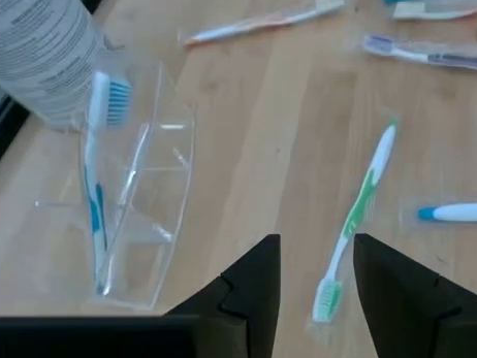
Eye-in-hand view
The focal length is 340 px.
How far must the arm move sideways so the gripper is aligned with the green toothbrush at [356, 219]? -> 47 mm right or so.
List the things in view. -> Toothbrushes, clear plastic holder, white printed container, wooden surface, black gripper fingers
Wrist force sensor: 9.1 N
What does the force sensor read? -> 9.1 N
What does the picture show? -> A black gripper is held over a wooden surface with several toothbrushes and a clear plastic holder on it.
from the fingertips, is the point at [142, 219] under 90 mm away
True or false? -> False
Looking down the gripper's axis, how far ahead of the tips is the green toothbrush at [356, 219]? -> Around 148 mm to go.
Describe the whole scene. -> Several toothbrushes, some apparently in clear wrappers, are spread over a light wooden surface. On the left, a blue and white toothbrush sits in a clear plastic holder beside a white container with printed text. Black gripper fingers reach in from the bottom, near a green and white toothbrush.
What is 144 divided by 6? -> 144 divided by 6 is 24.
